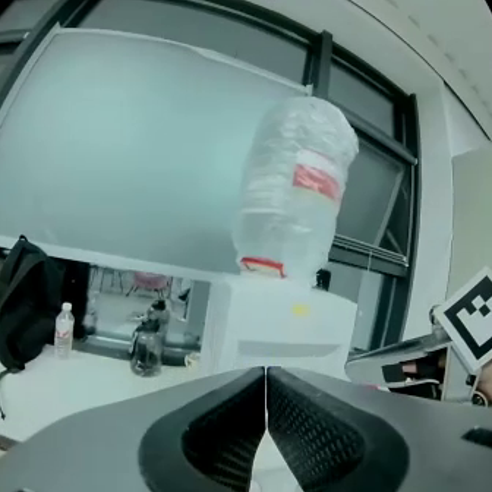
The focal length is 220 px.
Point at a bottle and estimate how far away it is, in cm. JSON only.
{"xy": [303, 147], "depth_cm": 47.7}
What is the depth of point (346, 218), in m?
1.385
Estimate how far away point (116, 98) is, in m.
0.862
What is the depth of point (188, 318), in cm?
108.2
